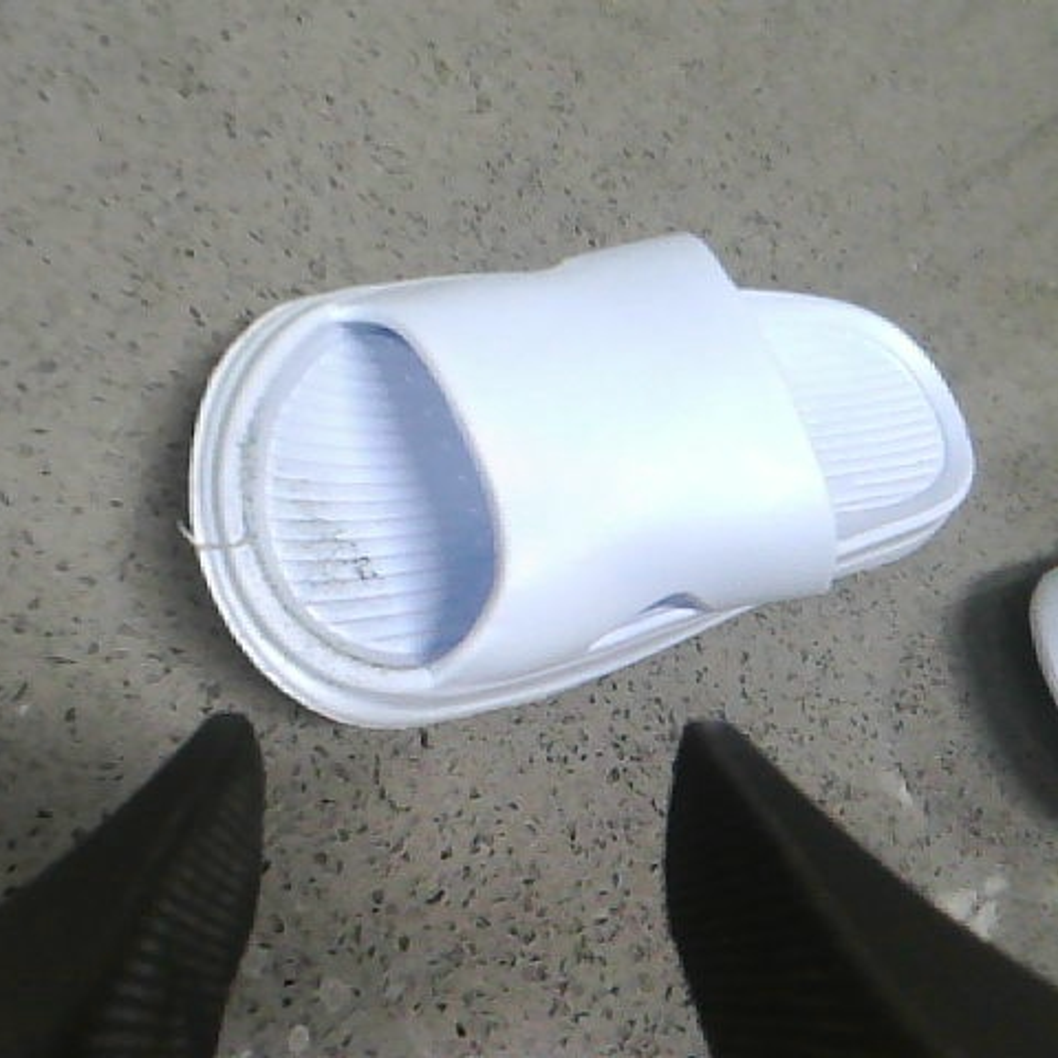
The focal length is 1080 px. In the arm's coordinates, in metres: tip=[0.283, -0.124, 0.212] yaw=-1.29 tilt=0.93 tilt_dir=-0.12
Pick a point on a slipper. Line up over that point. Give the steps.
Slipper: pixel (479, 490)
Where the gripper would land: (192, 889)
Offset right in the image ≈ 0.034 m
Offset up in the image ≈ 0.072 m
Image right, in the arm's axes = (cos(yaw), sin(yaw)) = (cos(-1.29), sin(-1.29)) = (0.277, -0.961)
Image up, in the arm's axes = (-sin(yaw), cos(yaw)) = (0.961, 0.277)
Move = offset right × image right + offset up × image up = 0.034 × (0.277, -0.961) + 0.072 × (0.961, 0.277) = (0.079, -0.013) m
Target = tip + move = (0.283, -0.124) + (0.079, -0.013) = (0.362, -0.137) m
Distance to move = √(0.079² + (-0.013)²) = 0.080 m
Already lined up (within 0.02 m)? 0.080 ≥ 0.02, so no
